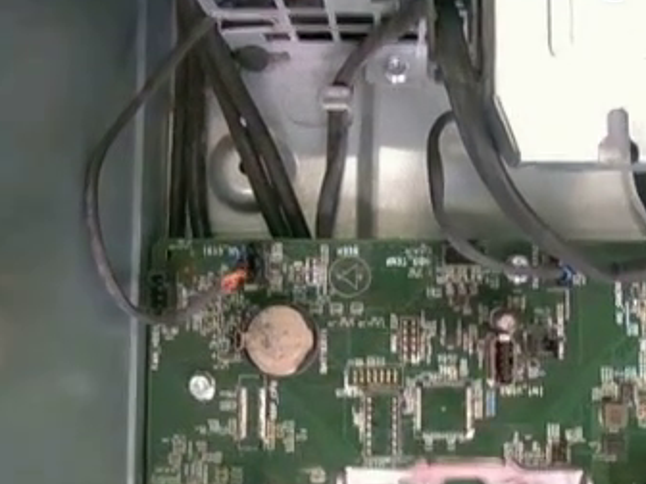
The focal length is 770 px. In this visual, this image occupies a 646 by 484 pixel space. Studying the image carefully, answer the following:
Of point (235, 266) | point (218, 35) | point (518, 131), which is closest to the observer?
point (518, 131)

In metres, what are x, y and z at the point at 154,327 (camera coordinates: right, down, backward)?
(-0.050, 0.026, -0.236)

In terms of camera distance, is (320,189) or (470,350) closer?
(470,350)

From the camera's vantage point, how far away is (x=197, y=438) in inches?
9.13

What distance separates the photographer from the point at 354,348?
229 mm

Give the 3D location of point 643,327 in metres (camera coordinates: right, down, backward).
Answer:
(0.096, 0.026, -0.220)

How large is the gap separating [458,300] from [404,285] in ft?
0.055

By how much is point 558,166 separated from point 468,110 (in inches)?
0.90

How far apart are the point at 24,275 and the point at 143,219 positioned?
69 mm

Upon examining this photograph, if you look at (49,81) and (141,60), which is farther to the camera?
(141,60)

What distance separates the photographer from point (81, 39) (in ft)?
0.643

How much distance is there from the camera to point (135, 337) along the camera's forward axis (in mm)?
229

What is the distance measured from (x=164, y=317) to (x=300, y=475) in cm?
6.2

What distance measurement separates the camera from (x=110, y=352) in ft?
0.705

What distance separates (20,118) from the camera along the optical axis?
0.542 ft

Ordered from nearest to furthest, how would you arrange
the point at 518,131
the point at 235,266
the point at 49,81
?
1. the point at 518,131
2. the point at 49,81
3. the point at 235,266

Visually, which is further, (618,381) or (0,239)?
(618,381)

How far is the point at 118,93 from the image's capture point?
0.218 meters

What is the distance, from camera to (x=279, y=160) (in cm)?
24.6

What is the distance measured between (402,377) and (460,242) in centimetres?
4.5

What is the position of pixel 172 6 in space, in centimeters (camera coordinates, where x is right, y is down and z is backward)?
(-4.6, -7.3, -24.4)

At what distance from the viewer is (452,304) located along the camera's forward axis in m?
0.227

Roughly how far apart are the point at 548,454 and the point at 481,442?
2.0 centimetres
